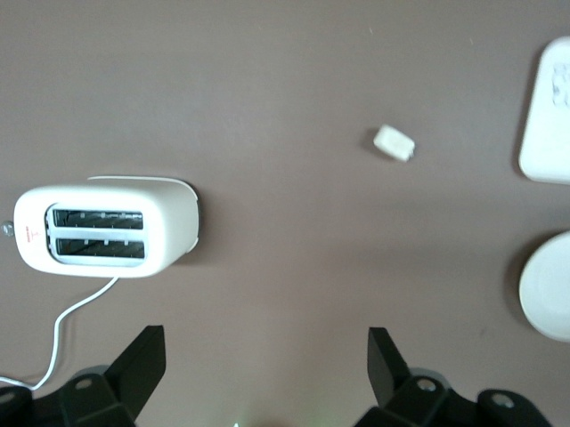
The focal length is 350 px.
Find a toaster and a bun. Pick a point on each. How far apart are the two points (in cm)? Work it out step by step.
Toaster: pixel (107, 229), depth ≈ 49.9 cm
Bun: pixel (394, 141), depth ≈ 54.6 cm
Difference in the image plane ≈ 45.3 cm
Depth difference = 54.6 − 49.9 = 4.7 cm
Total distance = √(difference in the image plane² + depth difference²) = √(45.3² + 4.7²) = 45.5 cm
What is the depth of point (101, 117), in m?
0.601
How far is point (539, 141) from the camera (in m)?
0.570
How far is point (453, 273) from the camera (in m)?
0.624
